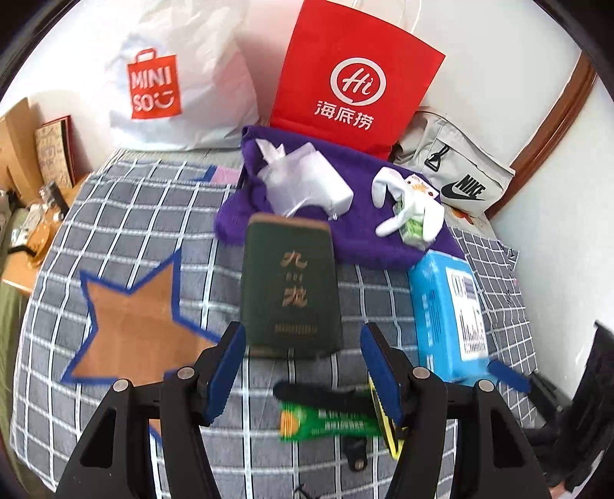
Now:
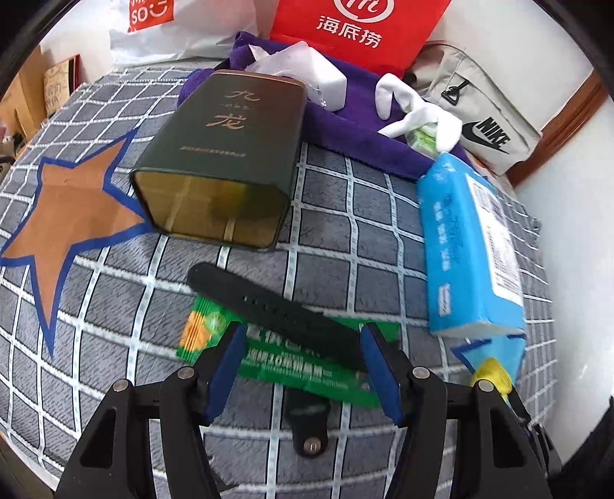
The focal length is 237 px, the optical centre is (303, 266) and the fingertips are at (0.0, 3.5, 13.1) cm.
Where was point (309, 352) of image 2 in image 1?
[352, 415]
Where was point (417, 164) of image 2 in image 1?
[409, 261]
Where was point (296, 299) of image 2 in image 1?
[339, 384]
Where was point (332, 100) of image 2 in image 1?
[341, 211]
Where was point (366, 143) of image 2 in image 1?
[371, 256]
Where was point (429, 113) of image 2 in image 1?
[418, 207]
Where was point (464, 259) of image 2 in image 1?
[441, 341]
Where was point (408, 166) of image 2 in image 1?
[401, 263]
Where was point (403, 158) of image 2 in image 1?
[398, 260]
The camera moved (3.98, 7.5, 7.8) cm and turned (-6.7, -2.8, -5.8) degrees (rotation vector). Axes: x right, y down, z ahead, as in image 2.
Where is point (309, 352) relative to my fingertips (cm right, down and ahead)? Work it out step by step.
Same point in image 1: (352, 415)
Lens distortion: too large to triangulate
Depth by eye ≈ 12.6 cm
Right of the camera ≈ 0.3 cm
Down from the camera ≈ 4.8 cm
Offset = (right, down, depth) - fingertips = (0.3, 4.8, 12.6) - (0.0, 3.5, 13.1) = (0.3, 1.3, -0.5) cm
Would closing now pinch that exact spot? maybe
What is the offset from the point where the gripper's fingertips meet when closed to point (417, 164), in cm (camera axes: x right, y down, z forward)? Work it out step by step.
Same point in image 1: (409, 261)
Lens distortion: too large to triangulate
Depth by eye ≈ 19.5 cm
Right of the camera ≈ 11.1 cm
Down from the camera ≈ -9.9 cm
Offset = (right, down, depth) - fingertips = (11.1, -9.9, 19.5) - (0.0, 3.5, 13.1) = (11.1, -13.4, 6.4) cm
Would closing now pinch that exact spot? no
